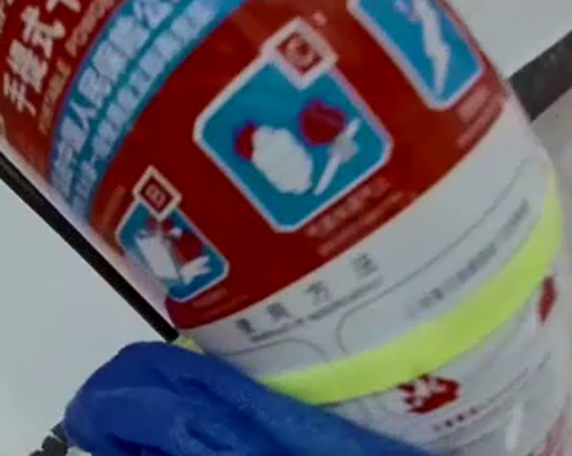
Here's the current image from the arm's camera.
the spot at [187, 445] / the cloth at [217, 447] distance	9 mm
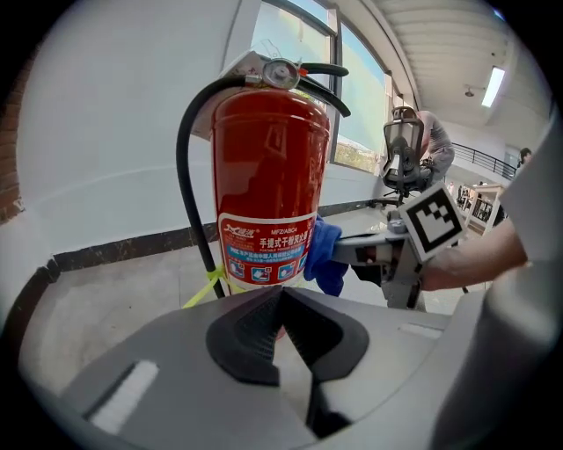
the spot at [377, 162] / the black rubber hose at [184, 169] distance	2641 mm
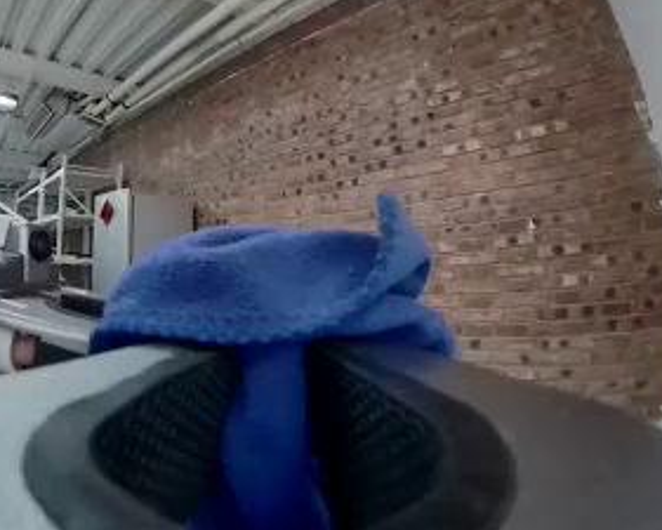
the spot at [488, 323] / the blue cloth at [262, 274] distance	1593 mm
